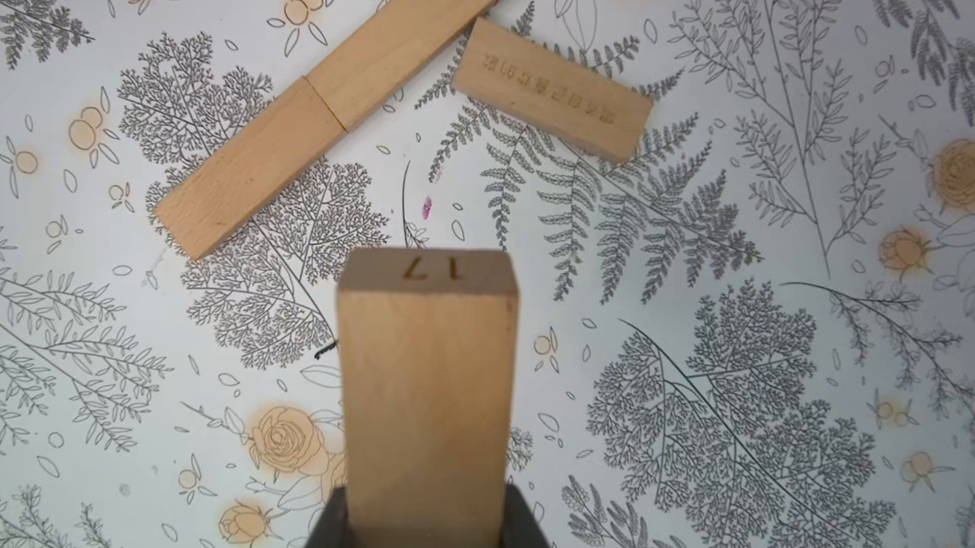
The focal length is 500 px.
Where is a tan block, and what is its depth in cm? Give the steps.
Position in the image: (557, 96)
Edges: (464, 51), (640, 136)
Apparent span = √((640 − 464)² + (136 − 51)²) = 195 px
Real span ≈ 7.5 cm
Depth = focal length × real span ÷ apparent span = 500 × 7.5 ÷ 195 = 19.2 cm
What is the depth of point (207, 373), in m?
0.210
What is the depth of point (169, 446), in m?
0.211
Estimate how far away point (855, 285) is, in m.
0.221
